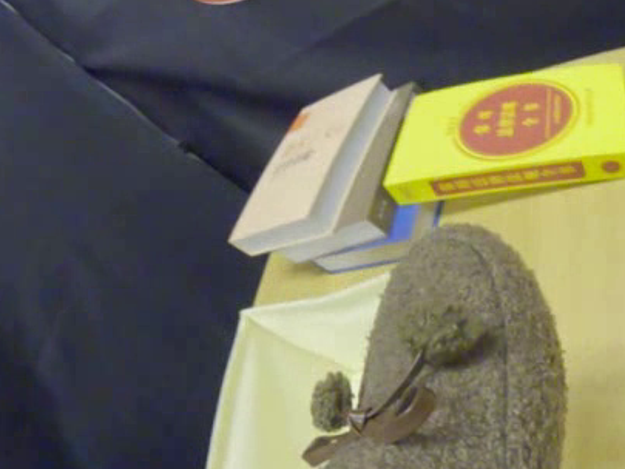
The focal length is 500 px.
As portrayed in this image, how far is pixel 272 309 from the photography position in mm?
377

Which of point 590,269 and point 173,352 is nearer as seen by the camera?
point 590,269

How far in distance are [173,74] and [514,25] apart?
2.184ft

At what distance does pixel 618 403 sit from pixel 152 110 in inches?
42.77

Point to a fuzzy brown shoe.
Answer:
(448, 392)

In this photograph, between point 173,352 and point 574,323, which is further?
point 173,352

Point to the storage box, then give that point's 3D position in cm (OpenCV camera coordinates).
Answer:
(256, 440), at (-5.7, 17.7, 36.6)

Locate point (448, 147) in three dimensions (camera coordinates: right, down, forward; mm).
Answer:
(139, -109, 517)

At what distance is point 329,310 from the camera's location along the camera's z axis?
35.2 centimetres

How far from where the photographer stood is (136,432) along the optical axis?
0.94 meters

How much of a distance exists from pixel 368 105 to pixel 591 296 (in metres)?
0.42

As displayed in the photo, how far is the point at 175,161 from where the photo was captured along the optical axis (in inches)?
43.25

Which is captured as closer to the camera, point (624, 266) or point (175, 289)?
point (624, 266)

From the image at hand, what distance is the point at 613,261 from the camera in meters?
0.36

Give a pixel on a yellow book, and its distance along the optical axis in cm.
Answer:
(519, 130), 47.2 cm

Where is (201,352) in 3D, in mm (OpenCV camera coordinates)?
(-265, 276, 1071)

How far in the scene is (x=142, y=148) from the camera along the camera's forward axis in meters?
1.05

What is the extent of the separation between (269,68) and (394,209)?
1.660ft

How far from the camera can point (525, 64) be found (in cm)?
71.1

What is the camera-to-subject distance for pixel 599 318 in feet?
1.09
